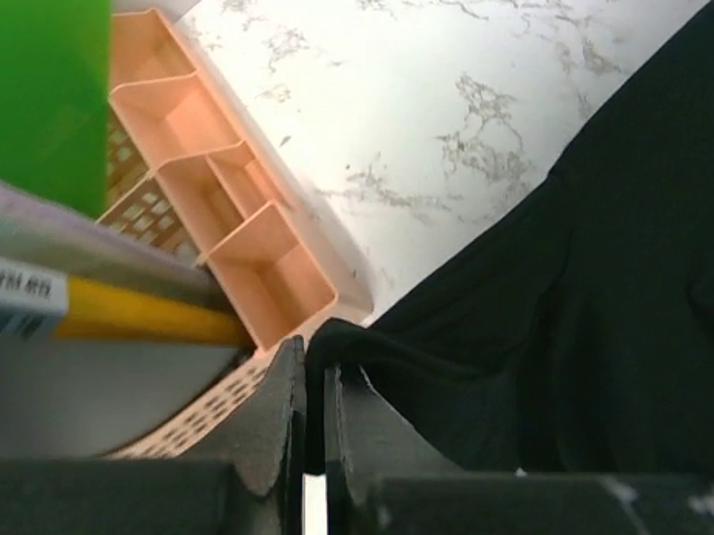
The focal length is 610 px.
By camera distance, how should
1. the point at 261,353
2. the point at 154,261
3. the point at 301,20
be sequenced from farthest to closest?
1. the point at 301,20
2. the point at 261,353
3. the point at 154,261

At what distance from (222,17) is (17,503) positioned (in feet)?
1.888

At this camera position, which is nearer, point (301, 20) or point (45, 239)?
point (45, 239)

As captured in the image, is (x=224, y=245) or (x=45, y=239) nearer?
(x=45, y=239)

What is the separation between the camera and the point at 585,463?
0.382 metres

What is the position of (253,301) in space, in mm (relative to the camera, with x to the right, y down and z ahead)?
(-74, 24, 428)

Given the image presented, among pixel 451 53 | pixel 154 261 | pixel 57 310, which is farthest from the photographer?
pixel 451 53

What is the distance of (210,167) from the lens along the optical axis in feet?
1.512

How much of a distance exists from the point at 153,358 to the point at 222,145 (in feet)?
0.738

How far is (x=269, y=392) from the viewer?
0.344ft

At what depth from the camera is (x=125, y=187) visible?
0.487m

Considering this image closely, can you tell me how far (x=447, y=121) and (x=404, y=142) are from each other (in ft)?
0.119

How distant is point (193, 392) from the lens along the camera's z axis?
15.44 inches

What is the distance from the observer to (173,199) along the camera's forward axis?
0.426 metres

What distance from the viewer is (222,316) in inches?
15.41

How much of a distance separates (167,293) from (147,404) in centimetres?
7.0

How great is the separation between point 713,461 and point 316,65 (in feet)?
1.323

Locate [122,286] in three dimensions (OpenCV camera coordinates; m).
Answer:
(-0.136, 0.011, 0.344)

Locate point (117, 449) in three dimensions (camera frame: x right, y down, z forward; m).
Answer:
(-0.158, 0.120, 0.389)

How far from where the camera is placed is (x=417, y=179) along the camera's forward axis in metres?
0.471

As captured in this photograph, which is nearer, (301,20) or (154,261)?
(154,261)

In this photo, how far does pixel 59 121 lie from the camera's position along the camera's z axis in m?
0.436

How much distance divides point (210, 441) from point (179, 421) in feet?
1.155
